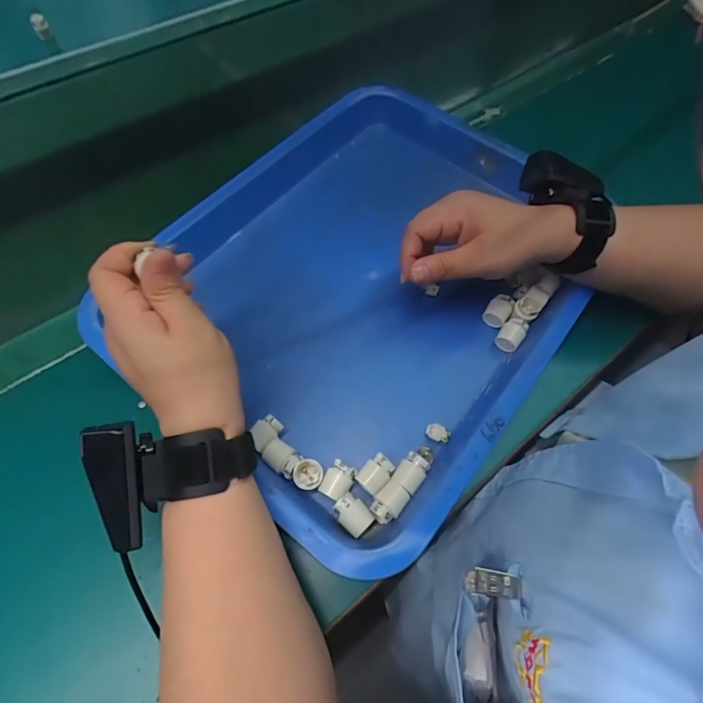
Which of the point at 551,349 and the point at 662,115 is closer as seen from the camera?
the point at 551,349

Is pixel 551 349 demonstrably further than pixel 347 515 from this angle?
Yes

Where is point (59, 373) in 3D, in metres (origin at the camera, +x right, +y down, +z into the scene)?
(-0.260, 0.020, 0.361)

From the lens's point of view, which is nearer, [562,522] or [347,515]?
[562,522]

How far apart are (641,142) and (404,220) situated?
0.620 meters

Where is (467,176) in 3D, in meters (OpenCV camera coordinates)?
(0.135, -0.204, 0.472)

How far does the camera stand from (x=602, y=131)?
732 mm

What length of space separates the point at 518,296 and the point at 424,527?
9.11 inches

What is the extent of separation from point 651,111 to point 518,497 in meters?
0.870

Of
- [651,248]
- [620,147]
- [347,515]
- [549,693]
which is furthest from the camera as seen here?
[620,147]

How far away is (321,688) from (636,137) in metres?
0.988

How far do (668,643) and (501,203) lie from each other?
0.271 m

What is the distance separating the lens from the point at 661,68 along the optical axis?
732 mm

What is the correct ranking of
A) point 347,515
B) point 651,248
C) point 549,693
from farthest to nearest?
point 651,248
point 347,515
point 549,693

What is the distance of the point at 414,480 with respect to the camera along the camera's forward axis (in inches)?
11.76

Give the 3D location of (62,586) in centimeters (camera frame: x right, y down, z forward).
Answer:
(-24.1, 19.6, 33.7)

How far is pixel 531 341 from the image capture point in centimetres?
35.3

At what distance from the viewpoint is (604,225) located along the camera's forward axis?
0.312 meters

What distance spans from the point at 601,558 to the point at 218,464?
193mm

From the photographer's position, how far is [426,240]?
30.9 centimetres

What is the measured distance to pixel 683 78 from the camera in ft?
2.491

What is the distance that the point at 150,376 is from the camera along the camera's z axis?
22.2cm

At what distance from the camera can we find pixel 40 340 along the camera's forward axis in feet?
1.197
